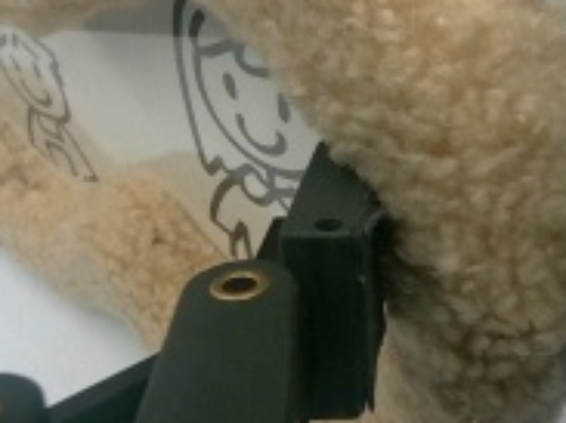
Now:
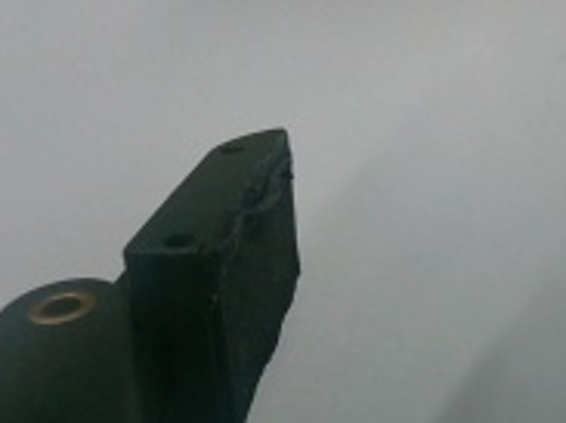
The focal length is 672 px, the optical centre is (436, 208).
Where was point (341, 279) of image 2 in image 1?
out of view
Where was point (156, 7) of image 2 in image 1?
out of view
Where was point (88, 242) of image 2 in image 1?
out of view
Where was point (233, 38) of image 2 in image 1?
out of view
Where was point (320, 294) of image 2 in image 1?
out of view
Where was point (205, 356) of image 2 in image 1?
on the gripper
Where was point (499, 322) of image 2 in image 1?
out of view
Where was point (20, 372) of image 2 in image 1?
on the gripper
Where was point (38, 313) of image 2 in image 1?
on the gripper
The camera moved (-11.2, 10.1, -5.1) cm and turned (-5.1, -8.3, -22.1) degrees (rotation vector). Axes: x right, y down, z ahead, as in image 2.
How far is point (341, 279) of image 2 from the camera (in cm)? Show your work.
Same point in image 1: out of view, so can't triangulate
Depth by eye ≈ 15.5 cm
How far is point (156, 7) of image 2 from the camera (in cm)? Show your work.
Same point in image 1: out of view, so can't triangulate
Depth by eye ≈ 21.6 cm
